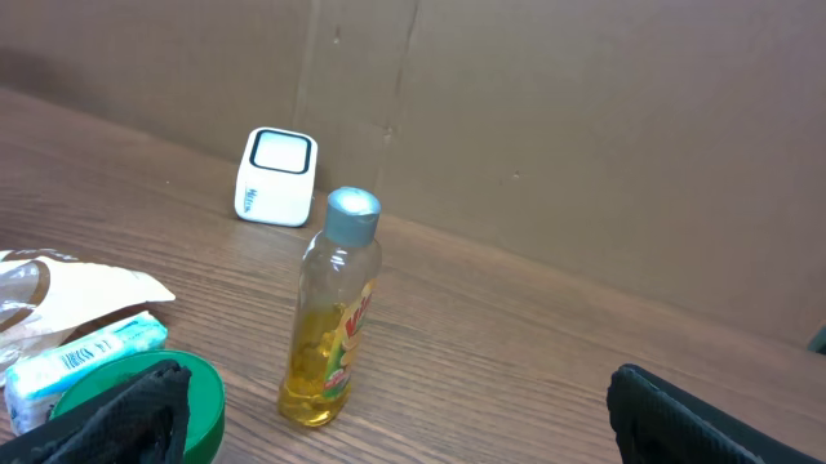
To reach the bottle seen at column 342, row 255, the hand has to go left.
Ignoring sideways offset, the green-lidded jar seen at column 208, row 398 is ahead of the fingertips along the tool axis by 0.070 m.
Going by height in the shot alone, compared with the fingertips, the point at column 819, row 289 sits higher.
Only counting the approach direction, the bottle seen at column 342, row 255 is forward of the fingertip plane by 0.139 m.
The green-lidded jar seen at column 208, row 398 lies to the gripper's left.
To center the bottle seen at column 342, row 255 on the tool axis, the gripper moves 0.039 m to the left and 0.042 m down.
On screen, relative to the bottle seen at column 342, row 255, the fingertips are lower.
